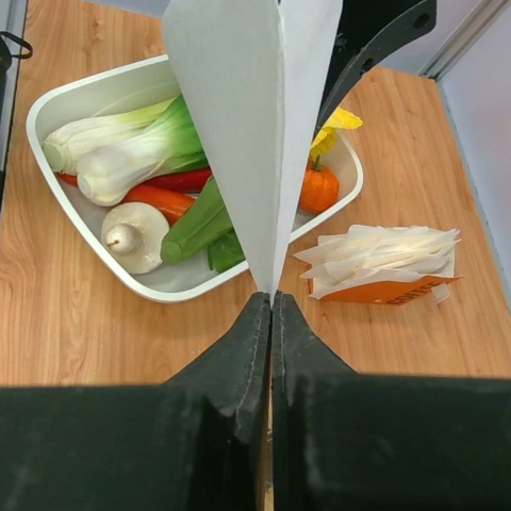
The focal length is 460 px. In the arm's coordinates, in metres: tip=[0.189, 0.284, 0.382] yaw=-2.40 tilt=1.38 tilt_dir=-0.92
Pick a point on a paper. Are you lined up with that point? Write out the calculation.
Paper: pixel (248, 48)
Going straight down, the gripper lands at: (121, 430)
Gap right in the image ~ -0.015 m, ignoring height (the point only appears right of the landing spot because of the viewpoint)
Gap up in the image ~ 0.077 m
Image right, in the arm's axes = (cos(yaw), sin(yaw)) = (cos(-2.40), sin(-2.40)) = (-0.737, -0.675)
Image up, in the arm's axes = (-sin(yaw), cos(yaw)) = (0.675, -0.737)
Move = gap right * image right + gap up * image up = -0.015 * (-0.737, -0.675) + 0.077 * (0.675, -0.737) = (0.063, -0.047) m
Target = tip + move = (0.189, 0.284) + (0.063, -0.047) = (0.252, 0.237) m
Length of the move = sqrt(0.063**2 + (-0.047)**2) = 0.079 m
Lined up (within 0.02 m)? 0.079 >= 0.02, so no
